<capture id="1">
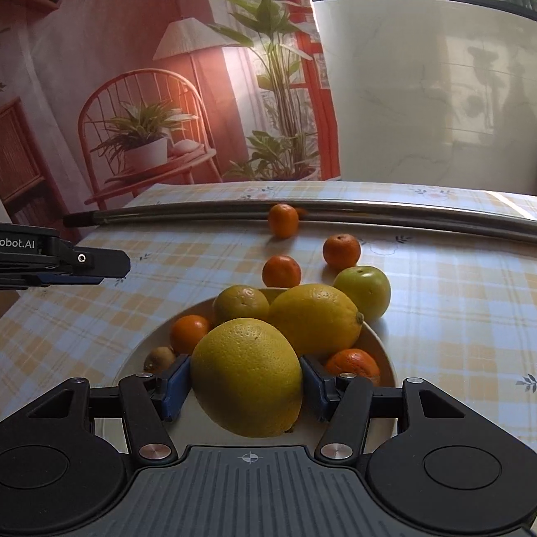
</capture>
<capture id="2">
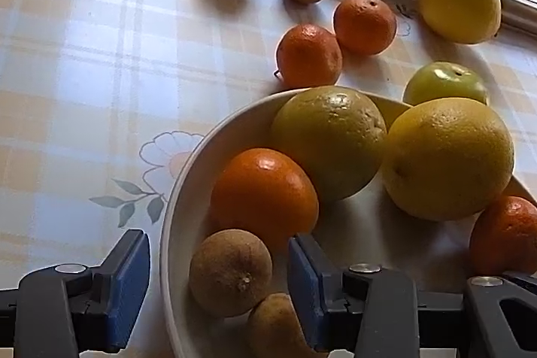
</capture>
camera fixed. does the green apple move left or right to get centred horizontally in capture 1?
left
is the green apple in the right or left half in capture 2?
right
